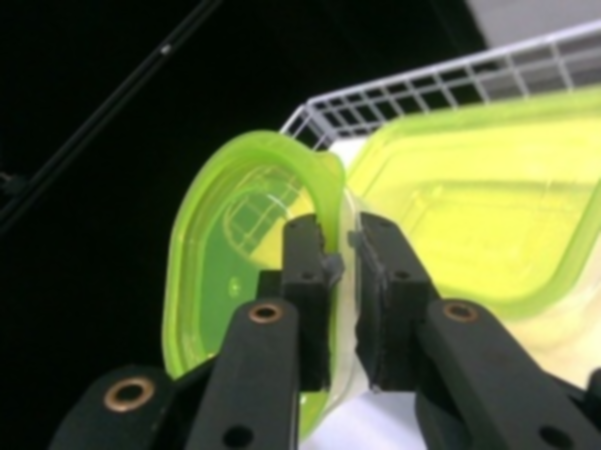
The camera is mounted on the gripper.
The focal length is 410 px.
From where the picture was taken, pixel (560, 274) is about 13 cm away.
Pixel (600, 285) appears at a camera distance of 16 cm.
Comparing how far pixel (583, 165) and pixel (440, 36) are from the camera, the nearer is pixel (583, 165).
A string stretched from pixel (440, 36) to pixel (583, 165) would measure 123 cm.
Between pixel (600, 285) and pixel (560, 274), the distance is 6 cm.
